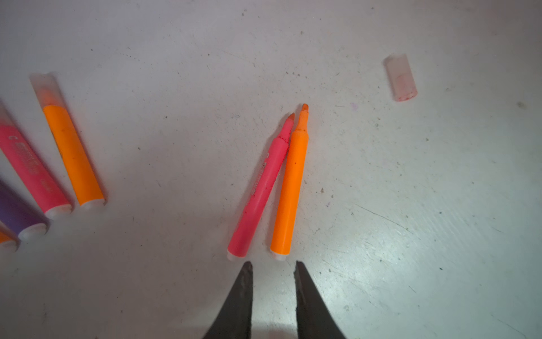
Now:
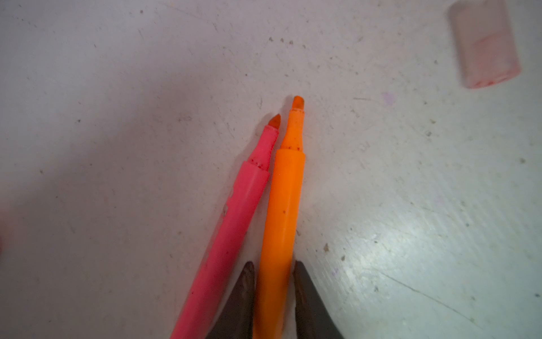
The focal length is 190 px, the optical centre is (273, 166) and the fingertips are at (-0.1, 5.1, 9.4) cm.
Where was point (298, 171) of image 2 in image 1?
[306, 143]
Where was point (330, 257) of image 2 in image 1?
[324, 196]
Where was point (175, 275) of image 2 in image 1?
[229, 211]
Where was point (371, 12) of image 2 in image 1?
[342, 60]
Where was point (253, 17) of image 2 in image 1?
[276, 60]
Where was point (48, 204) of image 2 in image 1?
[143, 169]
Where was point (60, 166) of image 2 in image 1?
[152, 145]
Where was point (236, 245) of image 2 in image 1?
[269, 188]
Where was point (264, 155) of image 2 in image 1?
[286, 134]
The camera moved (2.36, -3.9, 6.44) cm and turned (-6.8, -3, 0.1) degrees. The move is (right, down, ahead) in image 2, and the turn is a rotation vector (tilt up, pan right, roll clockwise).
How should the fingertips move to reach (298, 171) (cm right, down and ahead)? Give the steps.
In image 1: (306, 143)
Lens distortion: small
With the camera's turn undone = (306, 143) rotated by (6.8, 3, -0.1) degrees = (317, 119)
Parallax in y = 119 - 171 = -52 px
Pixels from centre = 119 - 166 = -47 px
Depth = (focal length * move down - pixels from centre * move ahead) / parallax = (190 * (-3.9) - (-47) * 6.44) / (-52) = (-741 - (-302.68)) / (-52) = -438.32 / (-52) = 8.4 cm
Right of the camera = (x - centre x) * depth / focal length = (298 - 273) * 8.4 / 190 = 1.1 cm
Down from the camera = (y - centre y) * depth / focal length = (171 - 166) * 8.4 / 190 = 0.2 cm
From the fingertips = (right, down, depth) - fingertips = (1.1, 0.2, 8.4) - (-0.1, 5.1, 9.4) = (1.2, -4.9, -1.0) cm
Would closing now pinch that exact spot? no
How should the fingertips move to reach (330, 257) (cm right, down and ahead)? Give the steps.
In image 1: (324, 196)
Lens distortion: small
With the camera's turn undone = (324, 196) rotated by (6.8, 3, -0.1) degrees = (334, 173)
Parallax in y = 173 - 257 = -84 px
Pixels from centre = 173 - 166 = 7 px
Depth = (focal length * move down - pixels from centre * move ahead) / parallax = (190 * (-3.9) - 7 * 6.44) / (-84) = (-741 - 45.08) / (-84) = -786.08 / (-84) = 9.4 cm
Right of the camera: about 2.8 cm
Down from the camera: about 4.2 cm
From the fingertips = (right, down, depth) - fingertips = (2.8, 4.2, 9.4) - (-0.1, 5.1, 9.4) = (2.9, -0.9, 0.0) cm
Would closing now pinch that exact spot? maybe
